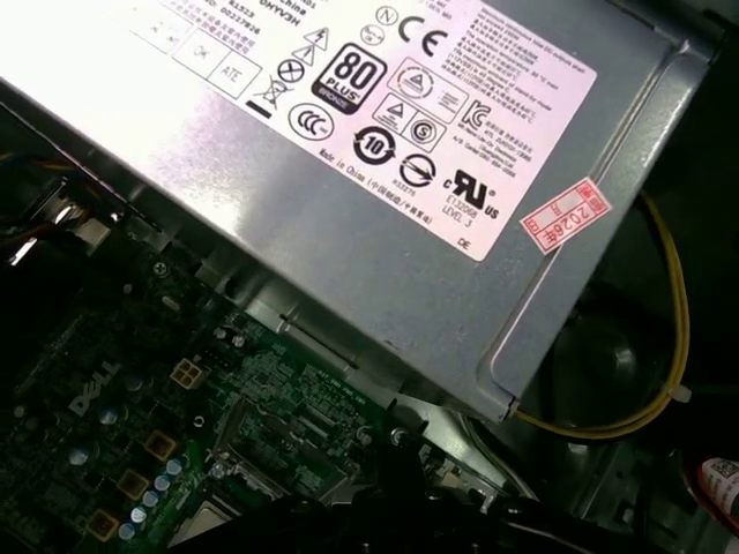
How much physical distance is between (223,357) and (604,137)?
0.573ft

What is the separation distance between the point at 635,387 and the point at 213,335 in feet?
0.679

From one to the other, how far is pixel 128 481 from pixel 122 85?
0.563ft

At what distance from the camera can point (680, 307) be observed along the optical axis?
0.144 metres

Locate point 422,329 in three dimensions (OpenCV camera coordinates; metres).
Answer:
(0.008, 0.007, 0.070)

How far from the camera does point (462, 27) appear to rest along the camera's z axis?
0.081 meters

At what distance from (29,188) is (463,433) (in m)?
0.204

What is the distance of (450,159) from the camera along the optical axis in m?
0.076

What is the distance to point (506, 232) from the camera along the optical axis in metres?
0.074

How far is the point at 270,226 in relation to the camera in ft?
0.236

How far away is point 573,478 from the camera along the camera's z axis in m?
0.215

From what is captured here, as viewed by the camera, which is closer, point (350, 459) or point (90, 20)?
point (90, 20)

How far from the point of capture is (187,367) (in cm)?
19.5

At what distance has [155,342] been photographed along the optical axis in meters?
0.205

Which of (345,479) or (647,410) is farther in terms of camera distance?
(345,479)

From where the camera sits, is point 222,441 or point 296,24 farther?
point 222,441

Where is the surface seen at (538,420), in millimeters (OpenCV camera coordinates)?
(64, 52, 171)
